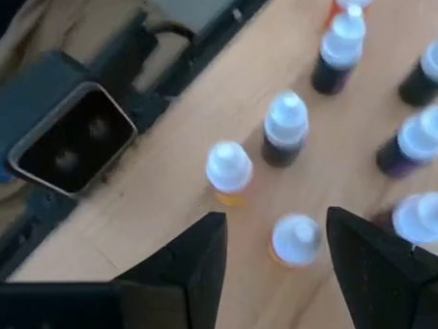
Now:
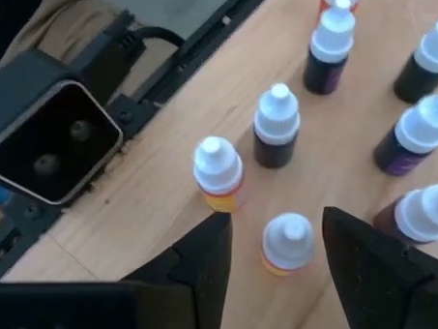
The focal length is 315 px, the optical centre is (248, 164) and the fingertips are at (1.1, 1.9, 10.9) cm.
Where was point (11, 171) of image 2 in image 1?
[35, 168]
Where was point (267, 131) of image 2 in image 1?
[277, 135]
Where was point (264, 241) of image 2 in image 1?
[271, 236]
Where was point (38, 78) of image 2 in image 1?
[62, 81]
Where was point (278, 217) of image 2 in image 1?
[284, 215]
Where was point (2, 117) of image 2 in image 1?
[29, 119]
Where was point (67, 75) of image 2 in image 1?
[88, 78]
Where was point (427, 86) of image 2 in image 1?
[432, 93]
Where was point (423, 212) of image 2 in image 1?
[419, 218]
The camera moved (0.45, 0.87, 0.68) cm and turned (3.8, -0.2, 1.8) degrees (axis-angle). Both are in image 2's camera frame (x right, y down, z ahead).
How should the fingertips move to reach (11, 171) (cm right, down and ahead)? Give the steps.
In image 1: (35, 168)
Lens distortion: small
With the camera's turn undone = (35, 168) rotated by (-3.8, 0.2, -1.8) degrees = (36, 196)
Parallax in x = 36 - 11 = 25 px
Pixels from centre = 36 - 248 = -212 px
Depth = (focal length * move right - pixels from centre * move ahead) / parallax = (315 * 0.45 - (-212) * 0.68) / 25 = (141.75 - (-144.16)) / 25 = 285.91 / 25 = 11.4 cm
Right of the camera = (x - centre x) * depth / focal length = (11 - 248) * 11.4 / 315 = -8.6 cm
Down from the camera = (y - centre y) * depth / focal length = (171 - 164) * 11.4 / 315 = 0.3 cm
Offset = (right, down, depth) - fingertips = (-8.6, 0.3, 11.4) - (1.1, 1.9, 10.9) = (-9.7, -1.6, 0.5) cm
Between the fingers? no
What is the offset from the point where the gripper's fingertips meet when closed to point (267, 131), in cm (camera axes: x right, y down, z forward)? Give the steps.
In image 1: (277, 135)
Lens distortion: small
With the camera's turn undone = (277, 135) rotated by (-3.8, 0.2, -1.8) degrees = (277, 155)
Parallax in y = 155 - 131 = 24 px
Pixels from centre = 155 - 164 = -9 px
Depth = (focal length * move down - pixels from centre * move ahead) / parallax = (315 * 0.87 - (-9) * 0.68) / 24 = (274.05 - (-6.12)) / 24 = 280.17 / 24 = 11.7 cm
Right of the camera = (x - centre x) * depth / focal length = (267 - 248) * 11.7 / 315 = 0.7 cm
Down from the camera = (y - centre y) * depth / focal length = (131 - 164) * 11.7 / 315 = -1.2 cm
Offset = (right, down, depth) - fingertips = (0.7, -1.2, 11.7) - (1.1, 1.9, 10.9) = (-0.4, -3.1, 0.8) cm
Between the fingers? no
